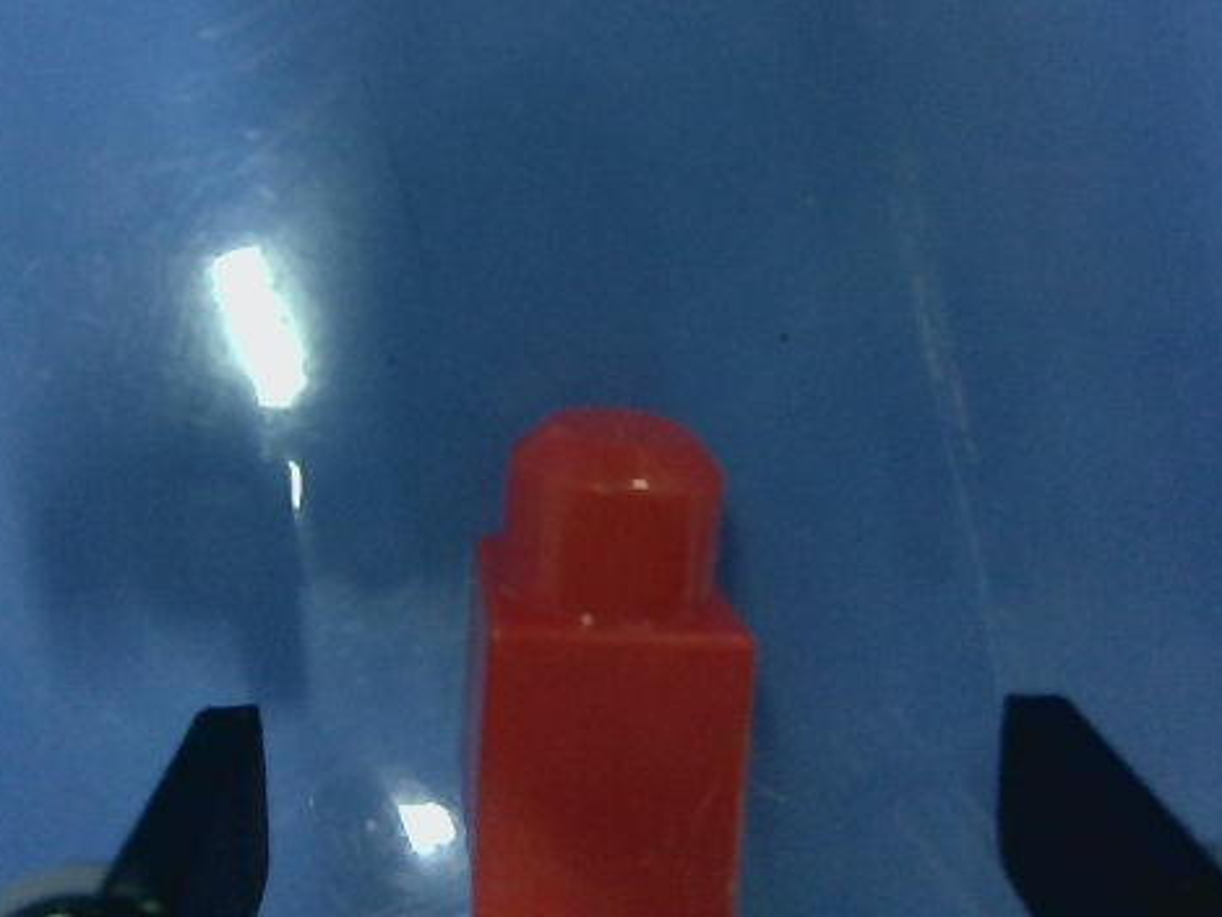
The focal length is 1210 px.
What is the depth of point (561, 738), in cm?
14.0
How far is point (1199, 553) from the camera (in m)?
0.18
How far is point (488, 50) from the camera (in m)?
0.16
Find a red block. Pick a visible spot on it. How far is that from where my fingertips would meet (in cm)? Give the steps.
Where the fingertips would meet: pixel (624, 729), depth ~ 16.0 cm
Red block: pixel (613, 670), depth ~ 14.0 cm
Ahead = object depth - fingertip depth = 14.0 - 16.0 = -2.0 cm
Right of the fingertips ~ -0.3 cm
Down from the fingertips ~ -1.4 cm
Distance = sqrt(ahead**2 + right**2 + down**2) = sqrt((-2.0)**2 + (-0.3)**2 + (-1.4)**2) = 2.5 cm
